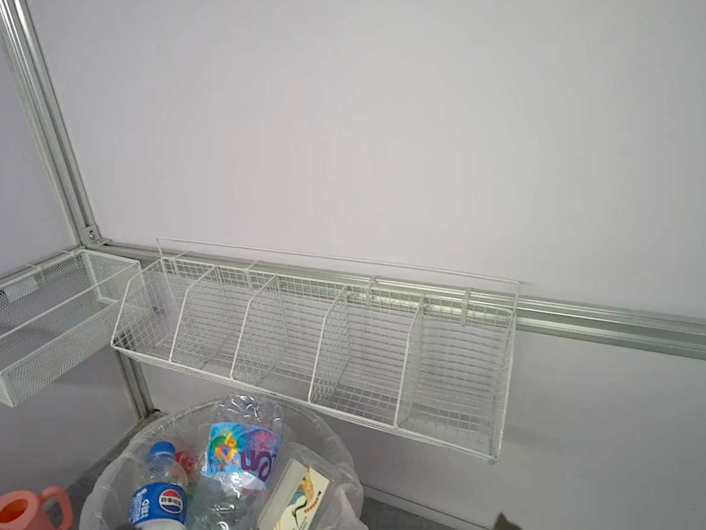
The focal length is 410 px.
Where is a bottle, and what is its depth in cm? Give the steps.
Location: (158, 511)
Endpoints: (128, 519), (184, 524)
Span in pixels = sqrt((184 - 128)^2 + (524 - 519)^2) = 56 px
Real span ≈ 5.5 cm
Distance from the camera = focal length * real span / span in pixels = 410 * 5.5 / 56 = 40.3 cm
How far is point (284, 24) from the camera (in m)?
0.47
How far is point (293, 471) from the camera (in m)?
0.41
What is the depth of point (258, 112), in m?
0.53
